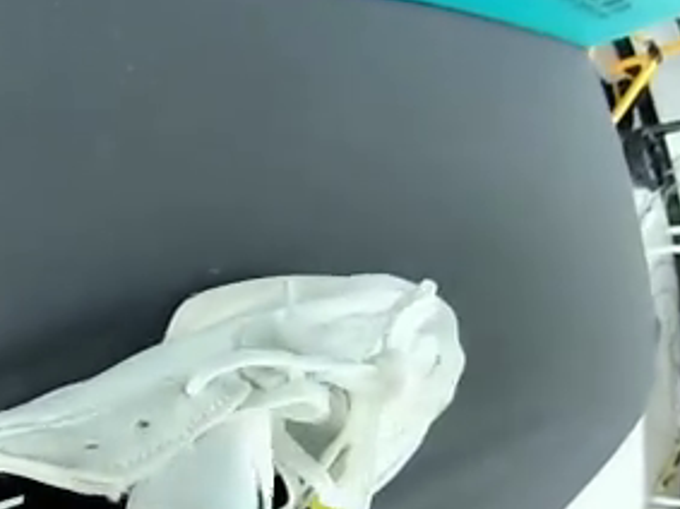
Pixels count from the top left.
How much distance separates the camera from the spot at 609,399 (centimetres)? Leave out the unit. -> 41.2
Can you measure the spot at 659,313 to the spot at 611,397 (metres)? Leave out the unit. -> 2.392
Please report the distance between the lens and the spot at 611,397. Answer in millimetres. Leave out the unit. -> 415
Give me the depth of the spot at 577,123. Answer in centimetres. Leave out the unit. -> 43.8
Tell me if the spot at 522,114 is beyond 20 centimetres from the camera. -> yes
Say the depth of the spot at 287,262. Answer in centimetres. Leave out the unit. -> 23.8
